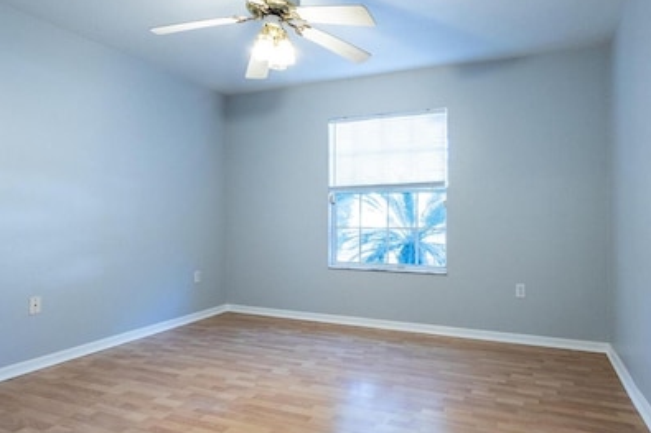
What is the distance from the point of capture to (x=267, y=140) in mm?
4440

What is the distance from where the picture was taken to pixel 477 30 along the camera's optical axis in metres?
2.90

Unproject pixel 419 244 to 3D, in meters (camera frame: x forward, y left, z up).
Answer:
(3.78, -0.89, -0.27)

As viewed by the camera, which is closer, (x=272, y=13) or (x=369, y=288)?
(x=272, y=13)

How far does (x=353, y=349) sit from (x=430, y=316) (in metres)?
0.88

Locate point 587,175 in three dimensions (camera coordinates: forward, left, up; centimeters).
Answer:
(316, -208, 32)

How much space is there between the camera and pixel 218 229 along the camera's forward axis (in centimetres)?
455

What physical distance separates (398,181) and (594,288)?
1.83m

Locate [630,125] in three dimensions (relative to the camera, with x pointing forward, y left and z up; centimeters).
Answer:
(238, -183, 54)

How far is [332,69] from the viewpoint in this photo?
3.77m

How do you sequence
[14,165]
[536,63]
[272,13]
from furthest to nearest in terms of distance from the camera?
[536,63], [14,165], [272,13]

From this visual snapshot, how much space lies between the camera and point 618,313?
2717mm

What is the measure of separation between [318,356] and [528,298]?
179cm

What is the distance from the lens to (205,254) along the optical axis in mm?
4366

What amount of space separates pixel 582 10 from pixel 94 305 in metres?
4.06

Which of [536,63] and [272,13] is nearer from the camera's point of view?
[272,13]

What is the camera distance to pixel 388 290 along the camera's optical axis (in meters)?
3.83

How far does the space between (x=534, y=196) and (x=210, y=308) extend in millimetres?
3356

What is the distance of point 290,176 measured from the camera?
4318mm

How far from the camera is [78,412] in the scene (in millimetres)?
2206

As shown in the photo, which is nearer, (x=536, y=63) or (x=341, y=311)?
(x=536, y=63)

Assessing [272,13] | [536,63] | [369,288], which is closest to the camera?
[272,13]

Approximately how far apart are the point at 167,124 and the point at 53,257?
1551 mm
